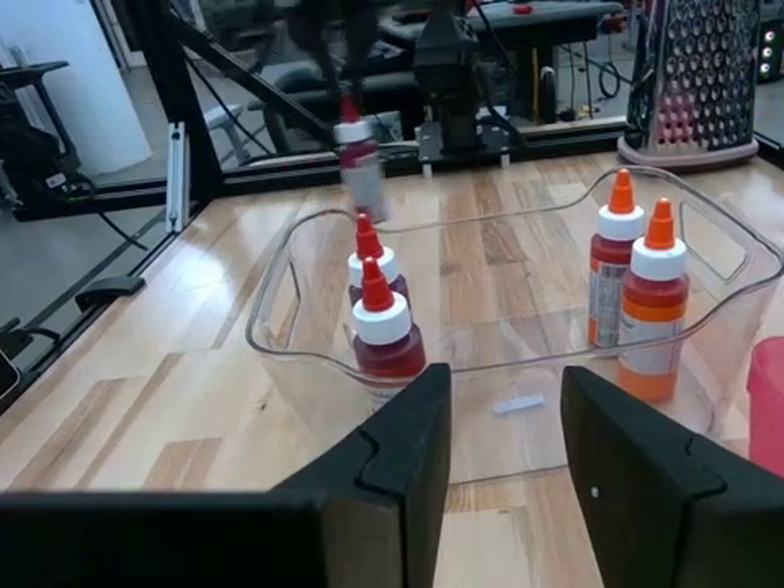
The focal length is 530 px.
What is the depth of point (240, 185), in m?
0.759
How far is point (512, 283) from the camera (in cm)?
46.1
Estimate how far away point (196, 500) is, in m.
0.035
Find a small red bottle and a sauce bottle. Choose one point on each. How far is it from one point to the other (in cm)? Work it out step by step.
Small red bottle: pixel (386, 345), depth ≈ 25.5 cm
Sauce bottle: pixel (655, 296), depth ≈ 27.8 cm
Difference across the image ≈ 14.1 cm
Depth difference = 27.8 − 25.5 = 2.3 cm
Straight-line distance = √(difference across the image² + depth difference²) = √(14.1² + 2.3²) = 14.3 cm
